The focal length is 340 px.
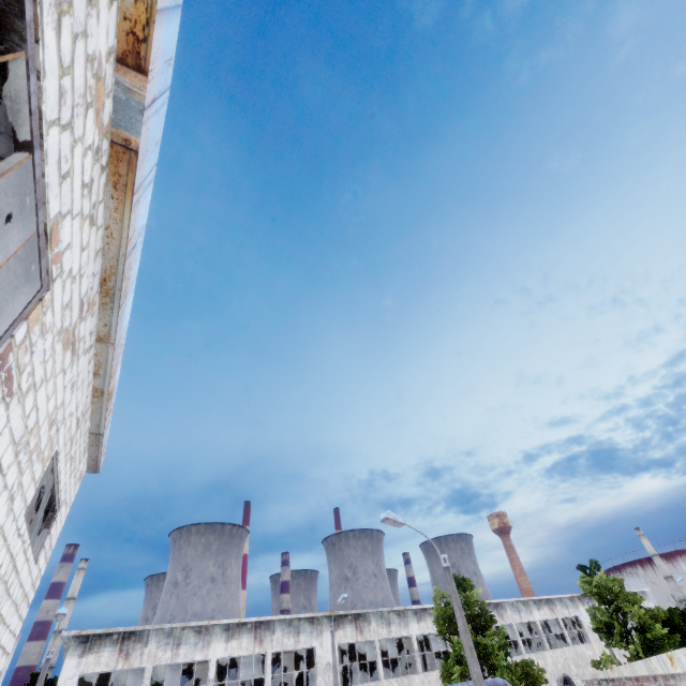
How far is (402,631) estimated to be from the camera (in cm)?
3150

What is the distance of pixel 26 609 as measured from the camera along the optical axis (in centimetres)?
698

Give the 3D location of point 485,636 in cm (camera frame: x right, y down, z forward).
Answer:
(687, 1418, 1659)

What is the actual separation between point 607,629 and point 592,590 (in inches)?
96.7

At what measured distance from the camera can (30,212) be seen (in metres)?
2.93

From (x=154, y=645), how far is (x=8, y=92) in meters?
32.4

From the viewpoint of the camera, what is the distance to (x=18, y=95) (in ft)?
7.79

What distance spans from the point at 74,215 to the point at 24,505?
4169mm

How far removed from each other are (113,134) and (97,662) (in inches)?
1239

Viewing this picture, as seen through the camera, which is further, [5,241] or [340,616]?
[340,616]

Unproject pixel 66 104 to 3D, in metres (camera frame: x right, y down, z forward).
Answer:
(-2.28, -1.97, 2.83)

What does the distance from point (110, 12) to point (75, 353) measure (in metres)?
4.20

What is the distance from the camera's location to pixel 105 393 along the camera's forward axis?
23.6 ft

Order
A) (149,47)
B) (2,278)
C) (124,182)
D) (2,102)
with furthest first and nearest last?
(2,278)
(124,182)
(149,47)
(2,102)

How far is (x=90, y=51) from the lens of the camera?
2.96 metres

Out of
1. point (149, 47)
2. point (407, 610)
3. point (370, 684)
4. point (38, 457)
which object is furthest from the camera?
point (407, 610)

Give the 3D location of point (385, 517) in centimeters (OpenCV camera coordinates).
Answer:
(154, 632, 1244)

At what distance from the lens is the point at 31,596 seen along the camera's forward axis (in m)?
7.12

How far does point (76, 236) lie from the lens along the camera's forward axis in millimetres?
3855

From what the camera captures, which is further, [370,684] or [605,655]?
[370,684]

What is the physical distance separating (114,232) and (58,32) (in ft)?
8.84

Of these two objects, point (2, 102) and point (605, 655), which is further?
point (605, 655)

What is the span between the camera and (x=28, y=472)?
181 inches
